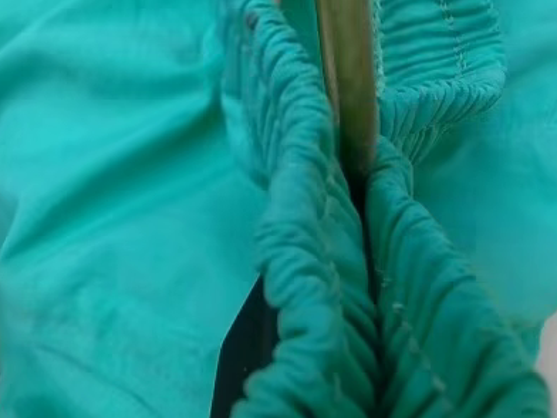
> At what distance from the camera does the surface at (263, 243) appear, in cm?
6.6 centimeters
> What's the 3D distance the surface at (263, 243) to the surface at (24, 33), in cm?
11.7 centimeters
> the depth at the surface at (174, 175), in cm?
13.3 centimeters
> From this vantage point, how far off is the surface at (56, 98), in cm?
14.3 centimeters
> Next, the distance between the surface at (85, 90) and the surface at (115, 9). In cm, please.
2.3 centimeters
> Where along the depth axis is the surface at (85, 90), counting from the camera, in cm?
14.0 centimeters
